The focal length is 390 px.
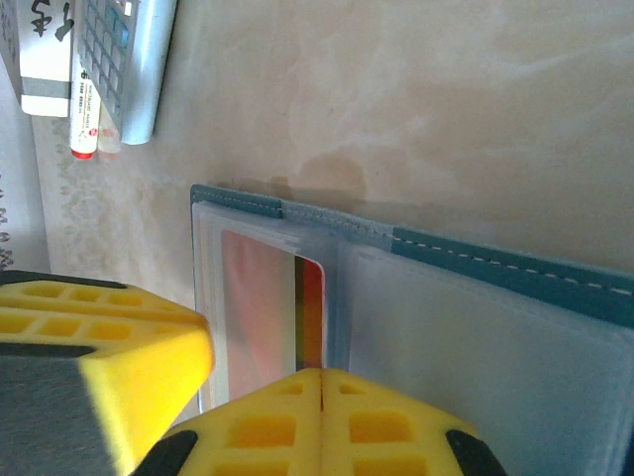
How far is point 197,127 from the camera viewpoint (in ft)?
0.52

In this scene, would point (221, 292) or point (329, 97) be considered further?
point (221, 292)

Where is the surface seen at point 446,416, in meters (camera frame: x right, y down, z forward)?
(0.023, 0.031, 0.068)

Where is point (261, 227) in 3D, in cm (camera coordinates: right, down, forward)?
(-1.7, -0.4, 11.8)

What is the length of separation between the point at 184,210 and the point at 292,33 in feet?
0.32

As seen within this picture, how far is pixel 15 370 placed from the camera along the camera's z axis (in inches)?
3.29

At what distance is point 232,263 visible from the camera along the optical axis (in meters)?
0.14

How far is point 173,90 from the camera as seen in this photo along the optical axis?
170 millimetres

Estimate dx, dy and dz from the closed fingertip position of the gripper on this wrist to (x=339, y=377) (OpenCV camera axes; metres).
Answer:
(0.004, -0.006, -0.009)

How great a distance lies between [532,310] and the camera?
0.229ft

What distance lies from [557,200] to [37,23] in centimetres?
27.1

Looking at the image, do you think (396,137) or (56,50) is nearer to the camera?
(396,137)

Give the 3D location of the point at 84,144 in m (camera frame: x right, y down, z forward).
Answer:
(-0.156, -0.066, 0.259)

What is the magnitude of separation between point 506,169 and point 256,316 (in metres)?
0.10

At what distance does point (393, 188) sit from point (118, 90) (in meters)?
0.14

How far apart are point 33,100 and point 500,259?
0.28 metres

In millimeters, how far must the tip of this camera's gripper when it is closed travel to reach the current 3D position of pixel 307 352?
25

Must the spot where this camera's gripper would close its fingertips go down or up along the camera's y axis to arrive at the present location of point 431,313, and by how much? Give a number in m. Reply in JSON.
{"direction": "up", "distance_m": 0.020}

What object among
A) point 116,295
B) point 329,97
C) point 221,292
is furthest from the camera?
point 221,292

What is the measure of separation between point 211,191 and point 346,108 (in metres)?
0.08

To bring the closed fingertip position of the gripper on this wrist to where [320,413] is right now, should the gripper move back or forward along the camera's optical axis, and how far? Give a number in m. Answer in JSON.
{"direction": "back", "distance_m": 0.024}

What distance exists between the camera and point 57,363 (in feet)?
0.28

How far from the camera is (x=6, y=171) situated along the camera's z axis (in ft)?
1.69

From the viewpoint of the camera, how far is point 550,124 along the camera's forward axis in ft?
0.21

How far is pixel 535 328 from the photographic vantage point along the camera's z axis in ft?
0.23

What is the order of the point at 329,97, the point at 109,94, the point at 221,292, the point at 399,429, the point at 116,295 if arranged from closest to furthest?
the point at 399,429 → the point at 329,97 → the point at 116,295 → the point at 221,292 → the point at 109,94

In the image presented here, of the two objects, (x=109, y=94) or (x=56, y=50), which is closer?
(x=109, y=94)
